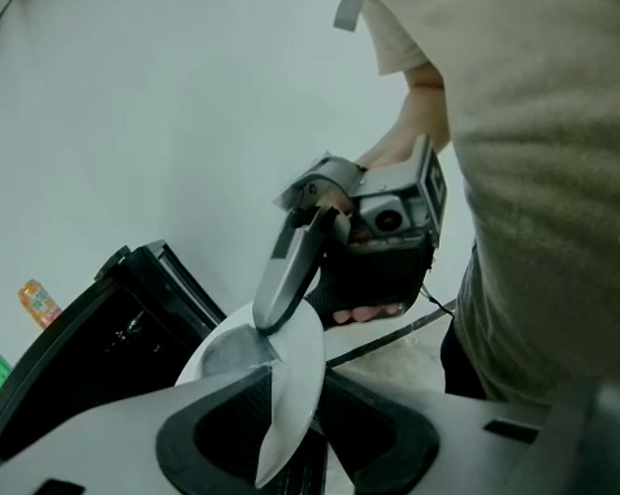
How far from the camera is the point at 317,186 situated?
158mm

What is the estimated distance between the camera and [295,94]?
0.517 meters

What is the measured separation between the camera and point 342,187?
141mm

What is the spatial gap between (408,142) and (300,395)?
0.741 feet

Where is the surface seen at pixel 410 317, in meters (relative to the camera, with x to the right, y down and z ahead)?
(0.542, 0.361, 0.953)

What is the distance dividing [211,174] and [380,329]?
101.5 cm

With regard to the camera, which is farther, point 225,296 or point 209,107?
point 225,296

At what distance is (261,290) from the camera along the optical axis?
13.4cm

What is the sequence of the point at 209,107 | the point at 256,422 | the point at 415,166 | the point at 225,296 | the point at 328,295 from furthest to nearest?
the point at 225,296
the point at 209,107
the point at 328,295
the point at 415,166
the point at 256,422

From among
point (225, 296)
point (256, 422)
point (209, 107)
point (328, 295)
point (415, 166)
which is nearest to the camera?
point (256, 422)

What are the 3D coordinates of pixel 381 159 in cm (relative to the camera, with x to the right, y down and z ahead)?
(6.5, -8.1, 17.1)

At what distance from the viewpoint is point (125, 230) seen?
529mm

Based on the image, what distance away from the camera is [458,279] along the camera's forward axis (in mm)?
895

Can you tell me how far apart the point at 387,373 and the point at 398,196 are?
1.061 metres

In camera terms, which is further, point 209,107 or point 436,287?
point 436,287

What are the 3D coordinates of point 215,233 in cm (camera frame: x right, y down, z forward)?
(-31.2, -5.3, 61.0)

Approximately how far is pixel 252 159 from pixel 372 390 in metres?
0.621

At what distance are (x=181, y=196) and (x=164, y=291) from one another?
1.302 ft

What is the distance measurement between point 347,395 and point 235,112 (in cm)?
67.2

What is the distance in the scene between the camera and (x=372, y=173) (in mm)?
141

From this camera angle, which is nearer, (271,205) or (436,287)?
(271,205)

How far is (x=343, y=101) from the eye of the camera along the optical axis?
0.545 meters

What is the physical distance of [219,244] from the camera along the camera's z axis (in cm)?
62.6
